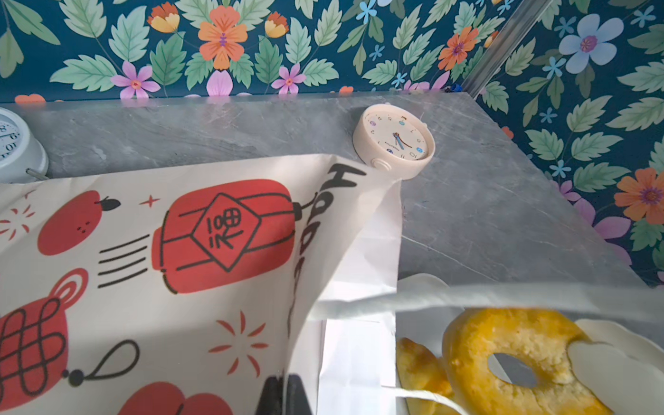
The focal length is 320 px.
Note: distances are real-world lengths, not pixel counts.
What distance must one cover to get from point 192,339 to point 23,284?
11.2 centimetres

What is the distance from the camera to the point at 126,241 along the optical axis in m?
0.158

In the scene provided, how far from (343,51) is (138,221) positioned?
0.492 metres

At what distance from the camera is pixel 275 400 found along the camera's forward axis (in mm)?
80

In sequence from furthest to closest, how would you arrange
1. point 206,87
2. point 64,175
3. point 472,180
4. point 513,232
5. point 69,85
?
1. point 472,180
2. point 513,232
3. point 206,87
4. point 69,85
5. point 64,175

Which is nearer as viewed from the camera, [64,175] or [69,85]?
[64,175]

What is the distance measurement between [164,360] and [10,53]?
43.5 cm

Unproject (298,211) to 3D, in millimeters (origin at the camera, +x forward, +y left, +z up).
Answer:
(155, 18, -2)

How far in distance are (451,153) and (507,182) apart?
109 mm

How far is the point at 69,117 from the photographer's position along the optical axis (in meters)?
0.357

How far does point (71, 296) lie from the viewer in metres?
0.140

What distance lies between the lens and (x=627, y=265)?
0.592 metres

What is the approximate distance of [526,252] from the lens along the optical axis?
0.519 meters

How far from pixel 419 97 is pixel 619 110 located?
1.063 ft

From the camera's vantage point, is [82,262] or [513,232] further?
[513,232]

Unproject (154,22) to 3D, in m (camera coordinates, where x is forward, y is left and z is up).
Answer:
(0.383, 0.229, 0.223)

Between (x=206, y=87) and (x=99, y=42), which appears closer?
(x=99, y=42)

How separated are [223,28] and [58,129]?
248mm

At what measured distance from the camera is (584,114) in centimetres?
66.4

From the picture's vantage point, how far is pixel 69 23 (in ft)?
1.102

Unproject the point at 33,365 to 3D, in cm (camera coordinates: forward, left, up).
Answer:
(12.1, 13.1, -6.5)

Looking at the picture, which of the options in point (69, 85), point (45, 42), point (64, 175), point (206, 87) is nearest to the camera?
point (64, 175)

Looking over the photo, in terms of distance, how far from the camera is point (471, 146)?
2.114 ft
